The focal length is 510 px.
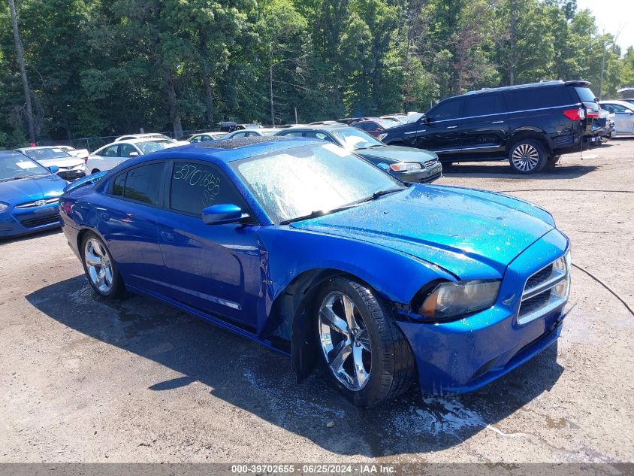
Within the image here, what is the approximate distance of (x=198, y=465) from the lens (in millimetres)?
2848

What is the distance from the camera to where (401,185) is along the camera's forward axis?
4570 millimetres

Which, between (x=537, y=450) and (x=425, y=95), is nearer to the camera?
(x=537, y=450)

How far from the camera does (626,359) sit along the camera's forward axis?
354 centimetres

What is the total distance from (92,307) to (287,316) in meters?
2.92

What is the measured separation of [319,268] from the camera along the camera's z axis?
3.24 m

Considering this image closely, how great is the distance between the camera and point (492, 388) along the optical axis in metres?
3.32

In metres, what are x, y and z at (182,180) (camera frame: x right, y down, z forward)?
(-1.16, -0.50, 4.42)

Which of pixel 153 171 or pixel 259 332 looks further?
pixel 153 171

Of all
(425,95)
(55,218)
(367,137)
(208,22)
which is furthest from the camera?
(425,95)

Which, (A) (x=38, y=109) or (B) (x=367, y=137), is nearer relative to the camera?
(B) (x=367, y=137)

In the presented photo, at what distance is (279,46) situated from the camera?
1548 inches

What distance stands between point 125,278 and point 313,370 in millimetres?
2548

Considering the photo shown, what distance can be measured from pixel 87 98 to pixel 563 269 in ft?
124

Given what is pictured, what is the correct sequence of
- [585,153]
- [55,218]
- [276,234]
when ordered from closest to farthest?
[276,234]
[55,218]
[585,153]

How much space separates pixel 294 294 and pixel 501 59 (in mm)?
55343

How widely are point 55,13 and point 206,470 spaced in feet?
128

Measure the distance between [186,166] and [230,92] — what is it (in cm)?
3495

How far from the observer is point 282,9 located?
38096mm

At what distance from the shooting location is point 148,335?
464 cm

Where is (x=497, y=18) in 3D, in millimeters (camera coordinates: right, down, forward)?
(18558, -22532, 52456)

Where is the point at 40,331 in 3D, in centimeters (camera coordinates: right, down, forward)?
(-269, 91, 497)

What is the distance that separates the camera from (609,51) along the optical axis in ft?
255
